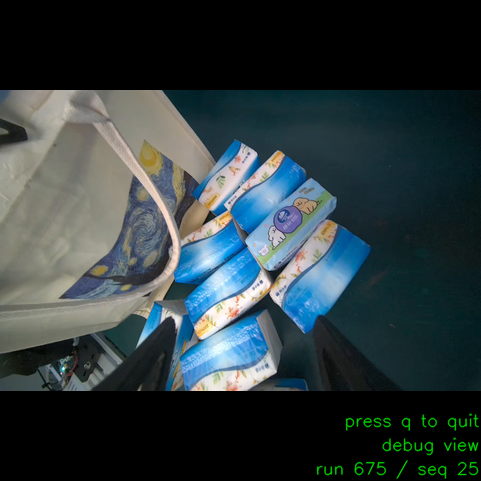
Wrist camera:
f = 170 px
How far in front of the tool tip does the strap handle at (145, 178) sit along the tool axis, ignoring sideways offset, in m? 0.132 m
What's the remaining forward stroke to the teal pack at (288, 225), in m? 0.164 m
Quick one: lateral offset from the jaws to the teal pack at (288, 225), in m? 0.070 m right
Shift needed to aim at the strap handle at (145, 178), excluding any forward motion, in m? 0.108 m left, 0.056 m up
